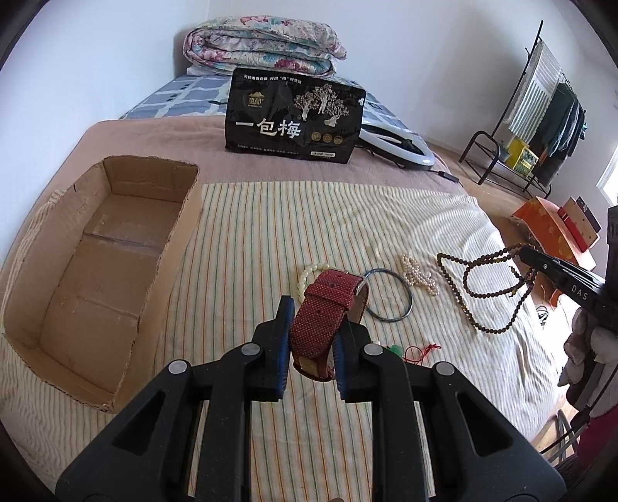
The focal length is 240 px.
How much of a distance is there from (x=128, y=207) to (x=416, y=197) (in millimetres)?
478

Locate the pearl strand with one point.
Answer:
[419, 276]

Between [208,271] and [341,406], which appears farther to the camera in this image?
[208,271]

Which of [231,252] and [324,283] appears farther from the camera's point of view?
[231,252]

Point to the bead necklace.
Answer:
(491, 290)

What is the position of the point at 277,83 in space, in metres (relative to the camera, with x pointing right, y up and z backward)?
(-0.055, 0.266, -0.328)

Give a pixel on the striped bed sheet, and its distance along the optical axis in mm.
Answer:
(270, 239), 276 mm

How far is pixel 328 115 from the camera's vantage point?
1.230 ft

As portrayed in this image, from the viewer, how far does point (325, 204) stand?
0.340 m

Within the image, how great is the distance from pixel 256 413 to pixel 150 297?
12.5 cm

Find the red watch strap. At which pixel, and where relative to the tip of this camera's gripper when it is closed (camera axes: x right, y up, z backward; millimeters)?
(323, 313), offset (6, 6, 37)

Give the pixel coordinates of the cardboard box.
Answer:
[97,270]

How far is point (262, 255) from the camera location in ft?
0.853

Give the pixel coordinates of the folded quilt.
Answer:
(263,46)

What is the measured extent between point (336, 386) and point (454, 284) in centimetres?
22.3

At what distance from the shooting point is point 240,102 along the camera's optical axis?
13.02 inches

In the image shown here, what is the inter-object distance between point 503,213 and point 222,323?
6.350 ft

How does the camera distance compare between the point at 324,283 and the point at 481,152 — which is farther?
the point at 481,152

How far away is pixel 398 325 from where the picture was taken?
0.790ft

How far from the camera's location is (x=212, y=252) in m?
0.246

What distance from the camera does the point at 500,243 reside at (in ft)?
1.337

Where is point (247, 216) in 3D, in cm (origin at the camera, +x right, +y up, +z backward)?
(-7.9, 3.4, -29.2)

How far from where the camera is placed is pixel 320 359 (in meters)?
0.089
